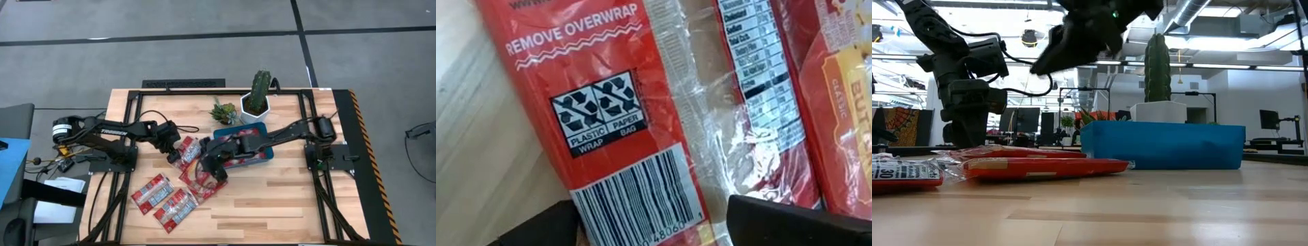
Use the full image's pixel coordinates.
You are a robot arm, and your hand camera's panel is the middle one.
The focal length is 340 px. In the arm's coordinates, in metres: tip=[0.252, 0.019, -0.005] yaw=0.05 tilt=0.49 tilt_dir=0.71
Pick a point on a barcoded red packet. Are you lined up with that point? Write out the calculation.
Barcoded red packet: pixel (615, 162)
Spot straight below the gripper: (649, 213)
Gap right in the image ≈ -0.014 m
Gap up in the image ≈ 0.018 m
Image right, in the arm's axes = (cos(yaw), sin(yaw)) = (cos(0.05), sin(0.05)) = (0.999, 0.050)
Image up, in the arm's axes = (-sin(yaw), cos(yaw)) = (-0.050, 0.999)
Move = gap right * image right + gap up * image up = -0.014 * (0.999, 0.050) + 0.018 * (-0.050, 0.999) = (-0.015, 0.017) m
Target = tip + move = (0.252, 0.019) + (-0.015, 0.017) = (0.237, 0.036) m
Length of the move = sqrt((-0.015)^2 + 0.017^2) = 0.023 m
Lined up (within 0.02 m)? 0.023 >= 0.02, so no
